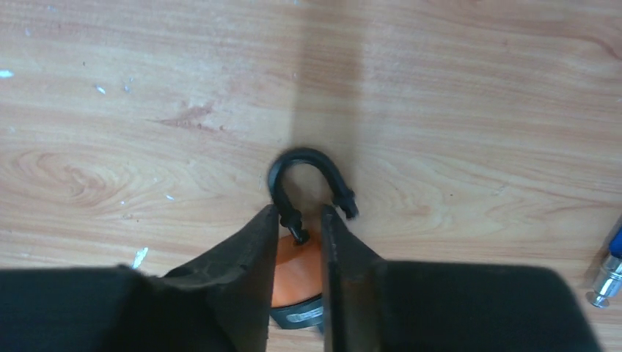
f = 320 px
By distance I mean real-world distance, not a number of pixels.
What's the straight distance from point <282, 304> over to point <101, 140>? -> Approximately 10.9 cm.
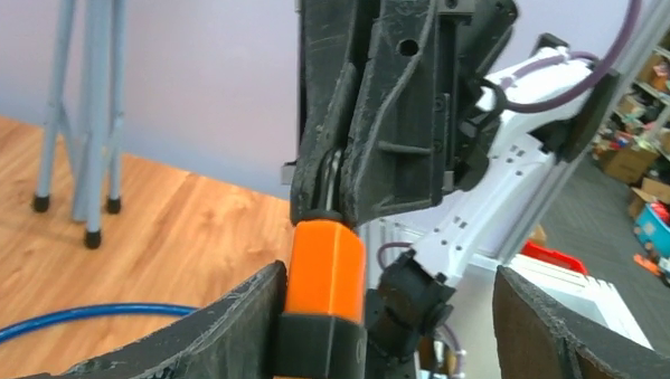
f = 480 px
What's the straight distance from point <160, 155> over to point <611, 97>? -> Approximately 68.5 cm.
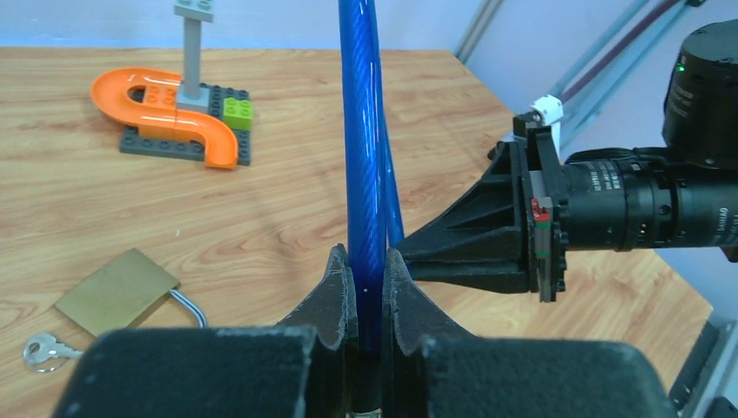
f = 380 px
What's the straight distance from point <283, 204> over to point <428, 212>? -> Approximately 18.9 cm.
